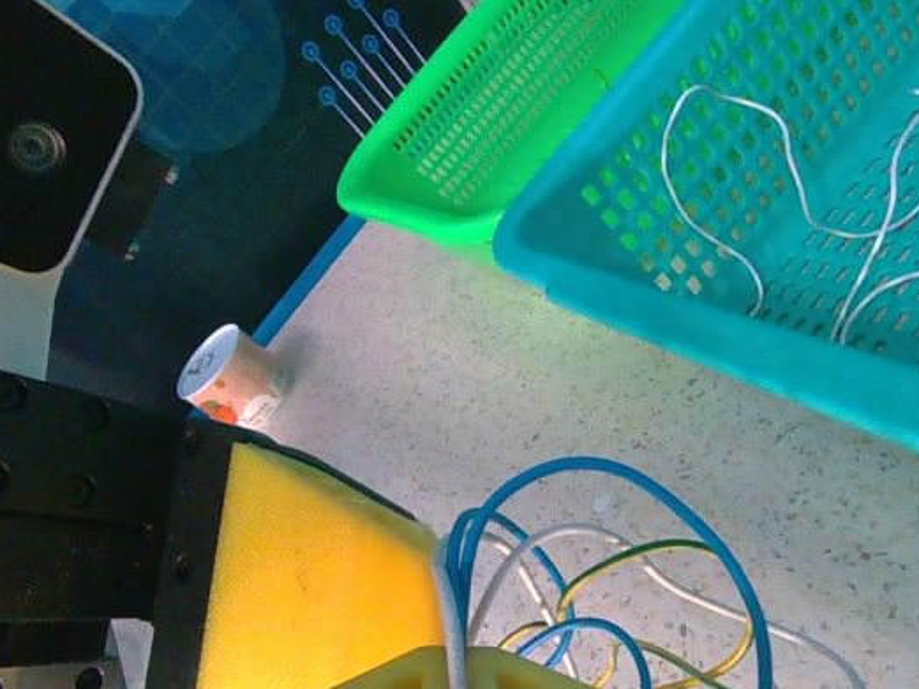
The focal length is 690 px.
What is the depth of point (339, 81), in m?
0.713
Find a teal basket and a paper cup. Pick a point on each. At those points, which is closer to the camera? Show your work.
Teal basket: pixel (593, 231), depth ≈ 29.8 cm
Paper cup: pixel (235, 381), depth ≈ 54.8 cm
Depths: 29.8 < 54.8
Closer: teal basket
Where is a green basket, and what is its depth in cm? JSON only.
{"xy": [526, 67], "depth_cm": 52.8}
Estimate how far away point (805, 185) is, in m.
0.325
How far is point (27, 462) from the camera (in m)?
0.122
